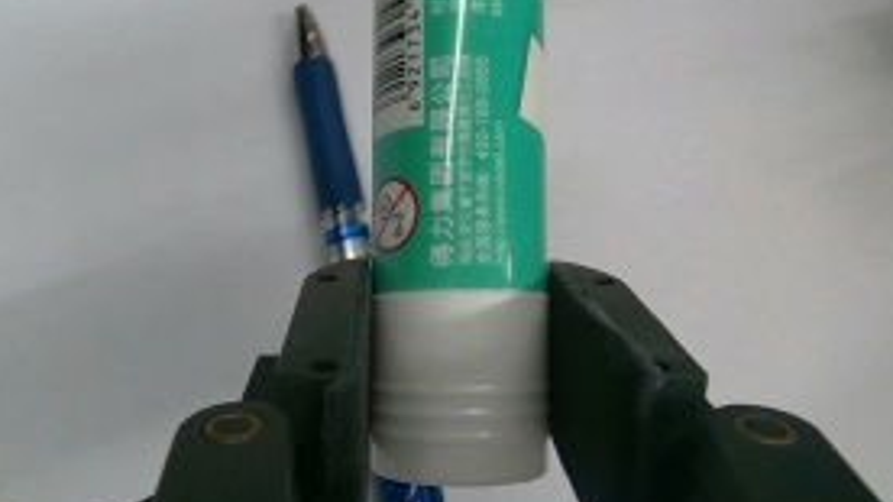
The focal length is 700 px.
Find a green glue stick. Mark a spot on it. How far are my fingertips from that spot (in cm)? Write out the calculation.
Where the fingertips would meet: pixel (473, 326), depth ≈ 11.2 cm
Green glue stick: pixel (461, 270), depth ≈ 9.2 cm
Ahead = object depth − fingertip depth = 9.2 − 11.2 = -2.0 cm
Right of the fingertips ≈ -0.3 cm
Down from the fingertips ≈ -0.8 cm
Total distance = √(ahead² + right² + down²) = √((-2.0)² + (-0.3)² + (-0.8)²) = 2.2 cm
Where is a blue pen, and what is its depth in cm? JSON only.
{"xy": [412, 500], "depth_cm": 16.8}
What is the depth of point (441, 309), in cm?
9.2
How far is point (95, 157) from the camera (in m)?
0.164
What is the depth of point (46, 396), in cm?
15.3
